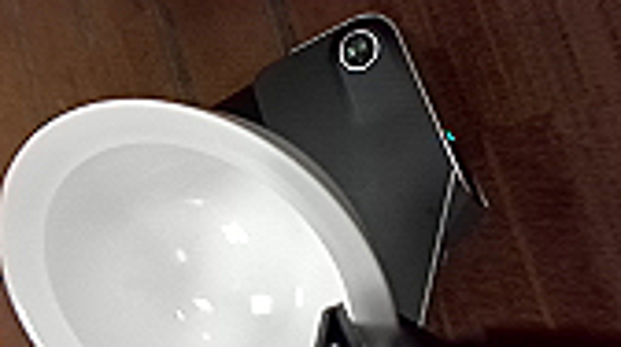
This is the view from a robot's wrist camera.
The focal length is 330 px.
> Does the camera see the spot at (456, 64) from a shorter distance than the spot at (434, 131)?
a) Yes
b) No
b
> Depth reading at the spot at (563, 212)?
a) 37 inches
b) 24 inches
b
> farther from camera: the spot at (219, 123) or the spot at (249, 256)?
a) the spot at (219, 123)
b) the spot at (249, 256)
b
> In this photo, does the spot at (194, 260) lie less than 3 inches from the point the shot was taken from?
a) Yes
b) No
b
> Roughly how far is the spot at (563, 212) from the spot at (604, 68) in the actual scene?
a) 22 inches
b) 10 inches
b
